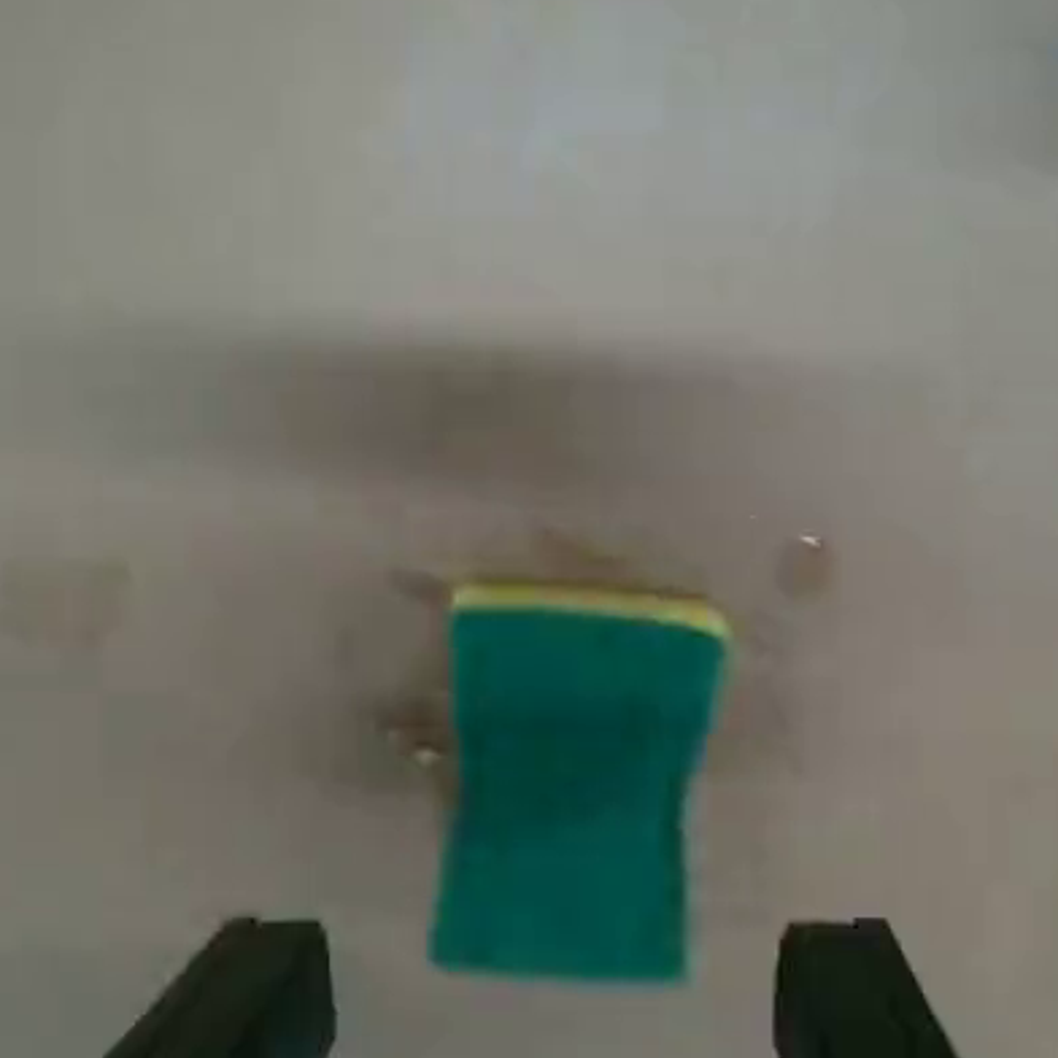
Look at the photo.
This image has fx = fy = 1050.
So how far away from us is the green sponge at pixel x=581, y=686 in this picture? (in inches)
10.5
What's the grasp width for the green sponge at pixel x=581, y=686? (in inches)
2.3
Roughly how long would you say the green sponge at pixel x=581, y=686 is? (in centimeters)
10.3
